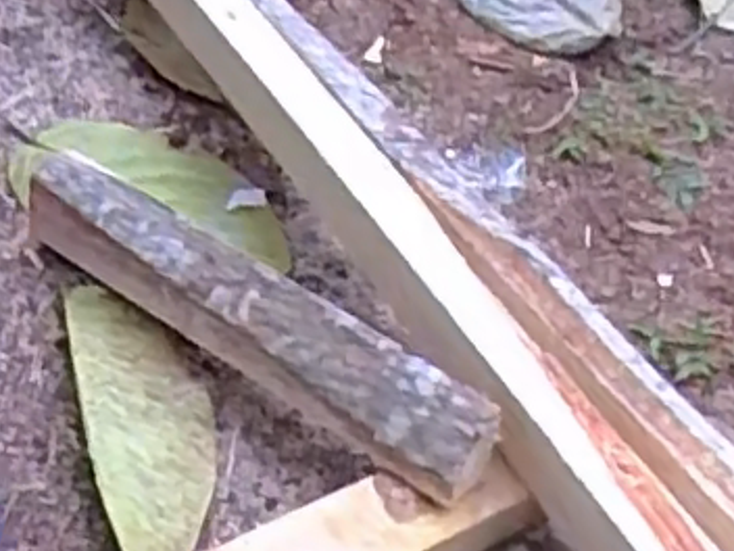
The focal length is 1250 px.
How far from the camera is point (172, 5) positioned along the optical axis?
0.97 meters

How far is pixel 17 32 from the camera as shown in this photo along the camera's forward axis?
103.5cm

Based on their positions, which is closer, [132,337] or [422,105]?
[132,337]

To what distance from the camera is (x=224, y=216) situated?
86.2 cm

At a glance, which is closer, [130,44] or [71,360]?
[71,360]

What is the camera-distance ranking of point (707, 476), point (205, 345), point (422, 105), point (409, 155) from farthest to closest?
1. point (422, 105)
2. point (409, 155)
3. point (205, 345)
4. point (707, 476)

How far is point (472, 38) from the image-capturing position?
1.04m

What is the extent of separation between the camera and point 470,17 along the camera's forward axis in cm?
105.5

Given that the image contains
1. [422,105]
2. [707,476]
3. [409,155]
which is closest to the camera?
[707,476]

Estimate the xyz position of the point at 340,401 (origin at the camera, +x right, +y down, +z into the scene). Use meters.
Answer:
(-0.015, 0.072, 0.708)

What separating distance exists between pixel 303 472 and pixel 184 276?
0.14 metres

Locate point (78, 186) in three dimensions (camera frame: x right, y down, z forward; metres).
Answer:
(-0.190, -0.058, 0.817)

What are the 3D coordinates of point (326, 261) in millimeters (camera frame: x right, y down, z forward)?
(-28, -9, 858)

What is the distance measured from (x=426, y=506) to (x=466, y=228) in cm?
19.7

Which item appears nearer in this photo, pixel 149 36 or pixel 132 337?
pixel 132 337

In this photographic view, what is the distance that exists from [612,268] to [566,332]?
0.14 meters

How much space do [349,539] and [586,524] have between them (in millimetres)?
125

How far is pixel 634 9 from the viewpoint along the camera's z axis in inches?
41.34

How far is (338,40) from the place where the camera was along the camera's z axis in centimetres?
102.7

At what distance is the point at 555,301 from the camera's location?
76.5 cm

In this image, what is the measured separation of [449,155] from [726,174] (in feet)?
0.68

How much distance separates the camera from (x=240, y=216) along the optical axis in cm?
87.9

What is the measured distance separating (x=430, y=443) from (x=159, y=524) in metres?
0.16
